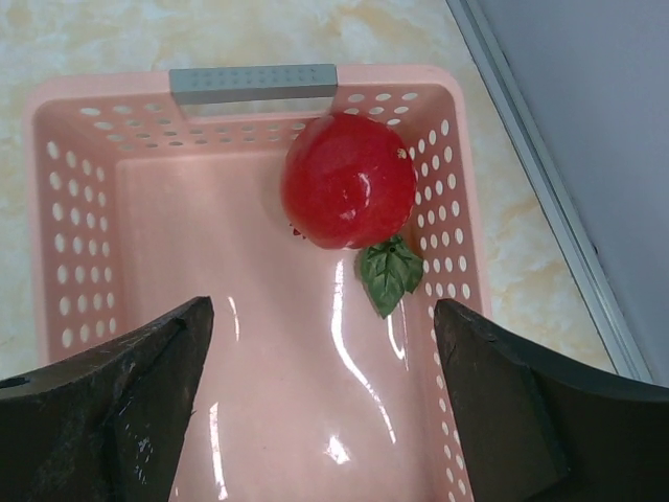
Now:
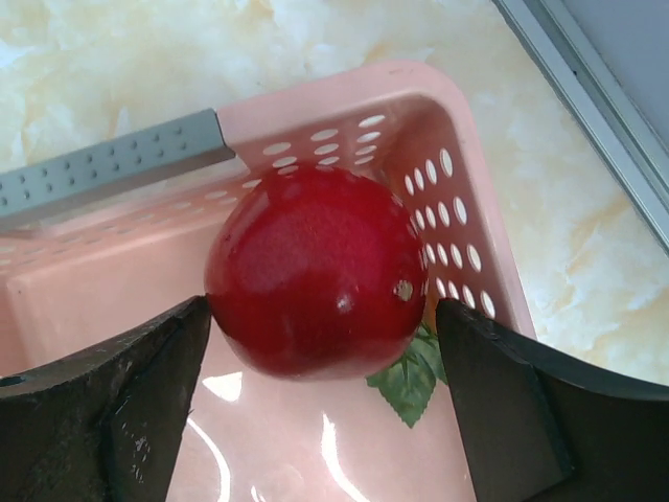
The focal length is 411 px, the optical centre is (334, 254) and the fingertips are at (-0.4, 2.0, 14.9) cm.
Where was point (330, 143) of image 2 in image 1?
[381, 106]
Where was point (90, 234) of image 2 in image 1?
[208, 133]
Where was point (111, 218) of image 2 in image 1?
[231, 121]
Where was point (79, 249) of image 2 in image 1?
[187, 145]
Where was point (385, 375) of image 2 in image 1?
[372, 280]
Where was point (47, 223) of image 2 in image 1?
[206, 109]
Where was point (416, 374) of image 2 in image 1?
[392, 284]
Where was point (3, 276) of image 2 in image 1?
[121, 156]
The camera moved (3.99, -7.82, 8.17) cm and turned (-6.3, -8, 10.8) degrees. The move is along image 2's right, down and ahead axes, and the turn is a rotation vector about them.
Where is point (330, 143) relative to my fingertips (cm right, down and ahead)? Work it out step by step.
Match in image 1: (381, 106)
Lens distortion: small
Corrected for the turn = (381, 106) rotated by (6.3, 8, -10.8) degrees = (409, 36)
Parallax in y = 36 - 143 = -107 px
Pixels from centre = 36 - 254 = -218 px
Depth = (focal length * move down - pixels from centre * move ahead) / parallax = (411 * (-7.82) - (-218) * 8.17) / (-107) = (-3214.02 - (-1781.06)) / (-107) = -1432.96 / (-107) = 13.4 cm
Right of the camera = (x - centre x) * depth / focal length = (330 - 334) * 13.4 / 411 = -0.1 cm
Down from the camera = (y - centre y) * depth / focal length = (143 - 254) * 13.4 / 411 = -3.6 cm
From the fingertips = (right, down, depth) - fingertips = (-0.1, -3.6, 13.4) - (-0.4, 2.0, 14.9) = (0.3, -5.6, -1.5) cm
Between the fingers? no
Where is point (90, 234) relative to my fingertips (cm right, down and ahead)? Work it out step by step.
Match in image 1: (208, 133)
Lens distortion: small
Corrected for the turn = (208, 133) rotated by (6.3, 8, -10.8) degrees = (241, 109)
Parallax in x = 241 - 90 = 151 px
Pixels from centre = 241 - 334 = -93 px
Depth = (focal length * move right - pixels from centre * move ahead) / parallax = (411 * 3.99 - (-93) * 8.17) / 151 = (1639.89 - (-759.81)) / 151 = 2399.7 / 151 = 15.9 cm
Right of the camera: about -9.6 cm
Down from the camera: about -0.8 cm
From the fingertips = (right, down, depth) - fingertips = (-9.6, -0.8, 15.9) - (-0.4, 2.0, 14.9) = (-9.2, -2.8, 1.0) cm
Between the fingers? no
